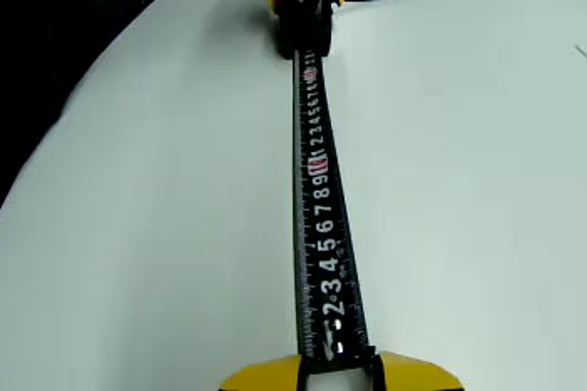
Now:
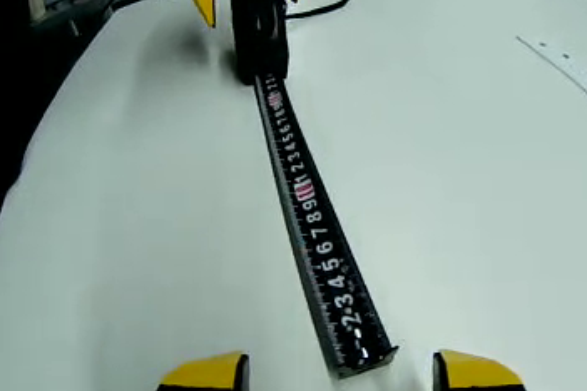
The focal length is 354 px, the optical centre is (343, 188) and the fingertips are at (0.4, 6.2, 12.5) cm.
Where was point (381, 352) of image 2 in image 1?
[358, 350]
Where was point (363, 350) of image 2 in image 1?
[339, 344]
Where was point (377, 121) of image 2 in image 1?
[414, 108]
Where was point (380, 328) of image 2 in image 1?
[361, 322]
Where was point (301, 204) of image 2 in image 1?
[311, 179]
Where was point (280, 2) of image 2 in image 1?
out of view
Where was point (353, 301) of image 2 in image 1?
[341, 288]
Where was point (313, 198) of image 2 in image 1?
[325, 173]
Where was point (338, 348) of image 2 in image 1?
[310, 337]
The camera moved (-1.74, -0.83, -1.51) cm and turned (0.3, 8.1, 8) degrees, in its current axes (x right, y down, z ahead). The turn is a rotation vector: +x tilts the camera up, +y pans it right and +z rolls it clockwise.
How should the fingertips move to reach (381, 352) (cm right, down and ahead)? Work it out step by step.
Same point in image 1: (358, 350)
Lens distortion: large, but it has little effect on this depth
Without the rotation = (358, 350) rotated by (-0.3, -8.1, -8) degrees = (331, 352)
Shift in x = 331 − 381 = -50 px
Pixels from centre = 331 − 343 = -12 px
Depth = (focal length × move right − pixels from centre × move ahead) / shift = (354 × (-1.74) − (-12) × (-1.51)) / (-50) = (-615.96 − 18.12) / (-50) = -634.08 / (-50) = 12.7 cm
Right of the camera ≈ 1.5 cm
Down from the camera ≈ 6.4 cm
From the fingertips = (right, down, depth) − fingertips = (1.5, 6.4, 12.7) − (0.4, 6.2, 12.5) = (1.1, 0.2, 0.2) cm
Would the fingertips close on that exact spot? yes
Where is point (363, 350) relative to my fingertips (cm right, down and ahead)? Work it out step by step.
Same point in image 1: (339, 344)
Lens distortion: large, but it has little effect on this depth
Without the rotation = (339, 344) rotated by (-0.3, -8.1, -8) degrees = (311, 350)
Shift in x = 311 − 363 = -52 px
Pixels from centre = 311 − 343 = -32 px
Depth = (focal length × move right − pixels from centre × move ahead) / shift = (354 × (-1.74) − (-32) × (-1.51)) / (-52) = (-615.96 − 48.32) / (-52) = -664.28 / (-52) = 12.8 cm
Right of the camera ≈ 0.8 cm
Down from the camera ≈ 6.3 cm
From the fingertips = (right, down, depth) − fingertips = (0.8, 6.3, 12.8) − (0.4, 6.2, 12.5) = (0.4, 0.1, 0.3) cm
Would the fingertips close on that exact spot? yes
